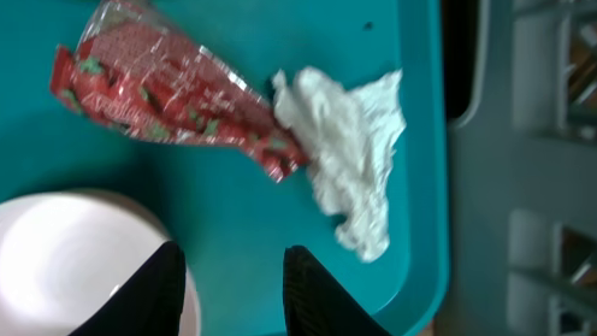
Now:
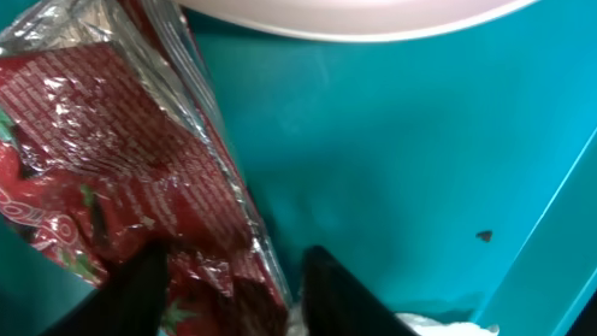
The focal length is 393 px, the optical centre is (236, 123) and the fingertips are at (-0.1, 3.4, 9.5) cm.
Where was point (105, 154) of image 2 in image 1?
[143, 62]
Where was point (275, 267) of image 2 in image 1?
[246, 86]
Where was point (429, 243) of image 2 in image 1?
[338, 44]
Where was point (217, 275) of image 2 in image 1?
[220, 101]
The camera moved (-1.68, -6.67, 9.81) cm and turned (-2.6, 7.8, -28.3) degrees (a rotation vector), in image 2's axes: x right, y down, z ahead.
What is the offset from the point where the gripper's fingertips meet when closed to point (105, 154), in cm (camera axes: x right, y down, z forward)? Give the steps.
Same point in image 1: (143, 62)
Lens distortion: small
With the camera's turn undone = (143, 62) rotated by (2.6, -7.8, 28.3) degrees = (132, -10)
Parallax in y = -10 - 154 = -164 px
Pixels from centre = -10 - 123 = -133 px
Depth = (focal length * move down - pixels from centre * move ahead) / parallax = (393 * (-6.67) - (-133) * 9.81) / (-164) = (-2621.31 - (-1304.73)) / (-164) = -1316.58 / (-164) = 8.0 cm
Right of the camera = (x - centre x) * depth / focal length = (105 - 236) * 8.0 / 393 = -2.7 cm
Down from the camera = (y - centre y) * depth / focal length = (154 - 123) * 8.0 / 393 = 0.6 cm
From the fingertips = (right, down, depth) - fingertips = (-2.7, 0.6, 8.0) - (-0.1, 3.4, 9.5) = (-2.6, -2.8, -1.5) cm
Between the fingers? no
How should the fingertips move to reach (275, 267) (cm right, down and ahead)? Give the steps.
Same point in image 1: (246, 86)
Lens distortion: small
With the camera's turn undone = (246, 86) rotated by (2.6, -7.8, 28.3) degrees = (215, 65)
Parallax in y = 65 - 267 = -202 px
Pixels from centre = 65 - 123 = -58 px
Depth = (focal length * move down - pixels from centre * move ahead) / parallax = (393 * (-6.67) - (-58) * 9.81) / (-202) = (-2621.31 - (-568.98)) / (-202) = -2052.33 / (-202) = 10.2 cm
Right of the camera = (x - centre x) * depth / focal length = (275 - 236) * 10.2 / 393 = 1.0 cm
Down from the camera = (y - centre y) * depth / focal length = (267 - 123) * 10.2 / 393 = 3.7 cm
From the fingertips = (right, down, depth) - fingertips = (1.0, 3.7, 10.2) - (-0.1, 3.4, 9.5) = (1.1, 0.3, 0.7) cm
Between the fingers? yes
